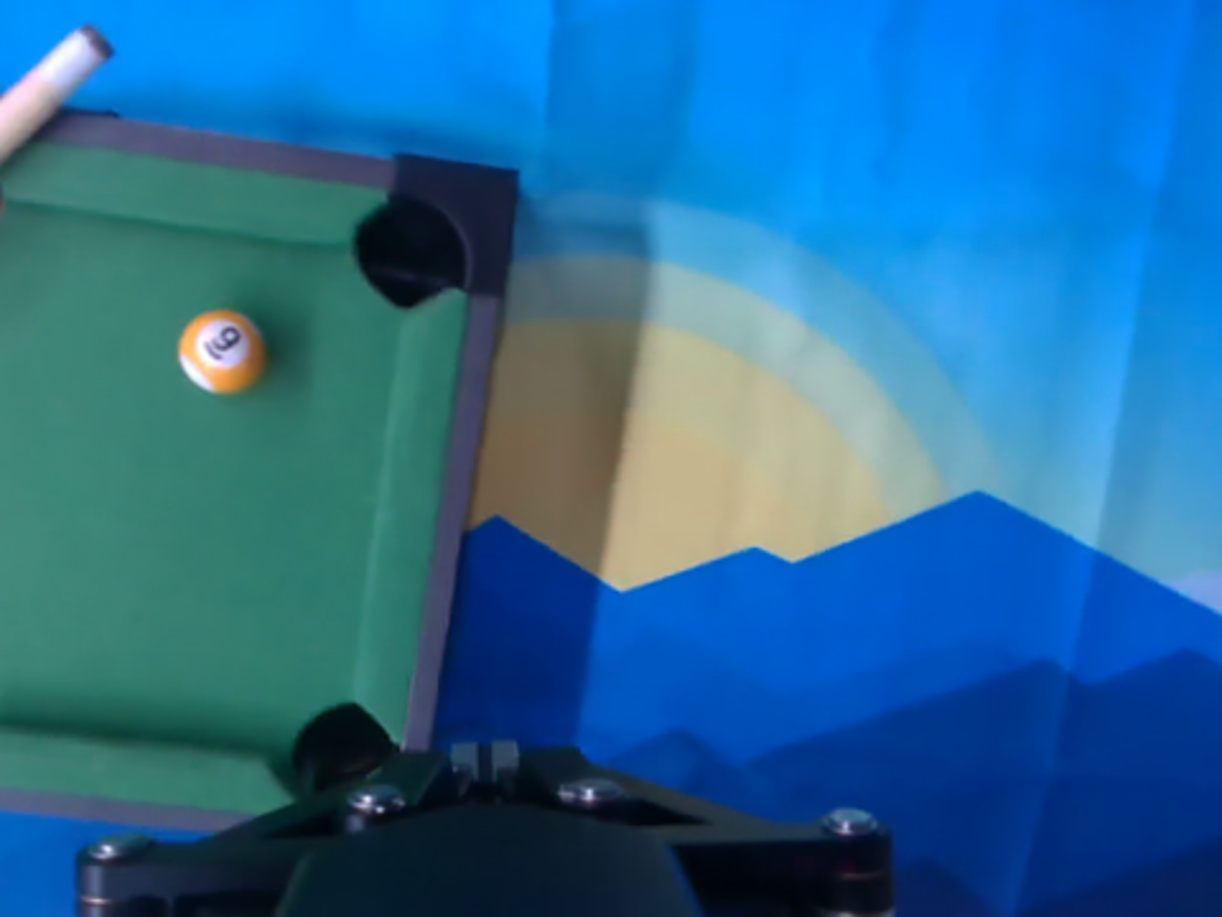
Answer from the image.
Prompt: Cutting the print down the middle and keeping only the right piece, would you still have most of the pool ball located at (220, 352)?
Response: no

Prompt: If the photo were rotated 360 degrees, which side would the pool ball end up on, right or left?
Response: left

